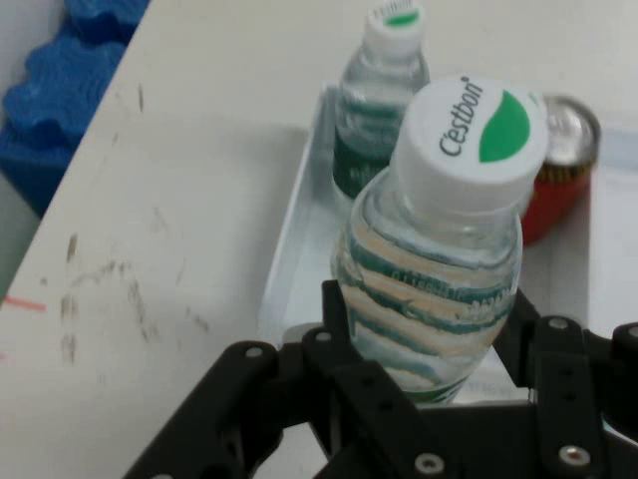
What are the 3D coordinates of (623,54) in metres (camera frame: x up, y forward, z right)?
(0.171, 0.563, 0.281)

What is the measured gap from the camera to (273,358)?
13.9 centimetres

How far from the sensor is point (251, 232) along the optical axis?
0.470 metres

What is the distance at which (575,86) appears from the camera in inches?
21.42

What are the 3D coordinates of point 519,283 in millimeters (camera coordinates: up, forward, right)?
(-33, 445, 147)

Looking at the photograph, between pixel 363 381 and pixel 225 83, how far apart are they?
0.467m

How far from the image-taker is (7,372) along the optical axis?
1.373ft

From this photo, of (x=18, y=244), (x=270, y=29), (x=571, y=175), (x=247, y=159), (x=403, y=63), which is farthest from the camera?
(x=18, y=244)

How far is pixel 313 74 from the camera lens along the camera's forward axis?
1.796ft

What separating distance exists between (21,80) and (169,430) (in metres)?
0.619

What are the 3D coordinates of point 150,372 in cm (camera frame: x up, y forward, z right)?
(-9.3, 41.8, -11.7)

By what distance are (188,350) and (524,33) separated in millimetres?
422

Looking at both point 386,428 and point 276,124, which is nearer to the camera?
point 386,428

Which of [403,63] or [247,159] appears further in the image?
[247,159]

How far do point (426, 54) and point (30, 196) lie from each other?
1.462ft

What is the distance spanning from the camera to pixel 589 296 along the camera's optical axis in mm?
365

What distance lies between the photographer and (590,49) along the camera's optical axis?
0.565 metres

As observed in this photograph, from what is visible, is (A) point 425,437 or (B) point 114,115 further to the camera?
(B) point 114,115

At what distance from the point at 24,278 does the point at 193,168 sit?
152 millimetres

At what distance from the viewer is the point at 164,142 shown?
51.1cm

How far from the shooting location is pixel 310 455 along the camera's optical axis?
394 mm

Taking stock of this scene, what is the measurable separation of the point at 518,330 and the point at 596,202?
26.4cm

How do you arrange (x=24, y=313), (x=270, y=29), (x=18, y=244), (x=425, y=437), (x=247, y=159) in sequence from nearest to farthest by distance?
(x=425, y=437)
(x=24, y=313)
(x=247, y=159)
(x=270, y=29)
(x=18, y=244)
